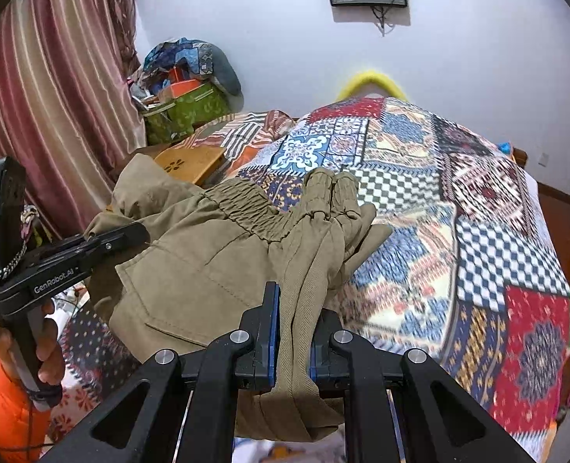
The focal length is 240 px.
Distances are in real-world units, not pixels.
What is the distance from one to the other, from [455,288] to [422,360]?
23.6 cm

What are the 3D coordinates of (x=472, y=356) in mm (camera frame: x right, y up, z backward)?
(207, -137, -176)

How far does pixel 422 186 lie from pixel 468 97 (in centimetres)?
115.3

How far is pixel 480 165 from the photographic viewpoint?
357 mm

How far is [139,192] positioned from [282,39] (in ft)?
4.741

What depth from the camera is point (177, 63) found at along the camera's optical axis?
3.753ft

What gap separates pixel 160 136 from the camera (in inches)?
55.85

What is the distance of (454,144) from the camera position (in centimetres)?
43.7

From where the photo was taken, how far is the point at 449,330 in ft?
0.665

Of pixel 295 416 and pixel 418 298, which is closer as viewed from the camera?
pixel 295 416

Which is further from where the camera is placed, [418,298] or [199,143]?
[199,143]

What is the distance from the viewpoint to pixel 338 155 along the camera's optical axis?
51.3 cm

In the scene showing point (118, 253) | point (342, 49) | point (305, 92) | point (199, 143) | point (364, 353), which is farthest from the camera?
point (305, 92)

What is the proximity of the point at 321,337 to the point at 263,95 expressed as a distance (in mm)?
1689

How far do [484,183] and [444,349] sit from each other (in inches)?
13.50

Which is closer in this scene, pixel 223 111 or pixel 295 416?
pixel 295 416

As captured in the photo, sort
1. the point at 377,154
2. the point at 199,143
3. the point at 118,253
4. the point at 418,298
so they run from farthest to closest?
the point at 199,143
the point at 377,154
the point at 418,298
the point at 118,253

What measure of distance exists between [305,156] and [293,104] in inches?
44.25

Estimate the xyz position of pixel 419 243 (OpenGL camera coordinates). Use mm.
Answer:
(179, -16, -282)

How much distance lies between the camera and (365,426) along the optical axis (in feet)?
0.133

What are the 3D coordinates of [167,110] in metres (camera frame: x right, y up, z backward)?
(-0.743, 0.767, -1.248)

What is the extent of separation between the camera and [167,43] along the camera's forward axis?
3.740 ft

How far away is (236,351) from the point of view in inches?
2.75
